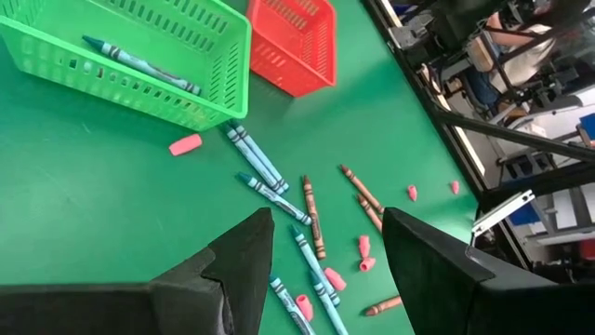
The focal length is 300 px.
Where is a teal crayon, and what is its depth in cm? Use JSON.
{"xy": [302, 243], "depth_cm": 30.2}
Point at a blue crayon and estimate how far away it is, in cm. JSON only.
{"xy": [253, 182], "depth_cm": 28.5}
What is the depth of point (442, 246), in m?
0.07
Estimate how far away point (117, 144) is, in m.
0.22
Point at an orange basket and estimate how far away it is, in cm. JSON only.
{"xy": [280, 23], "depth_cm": 41.7}
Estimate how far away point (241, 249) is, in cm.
7.2
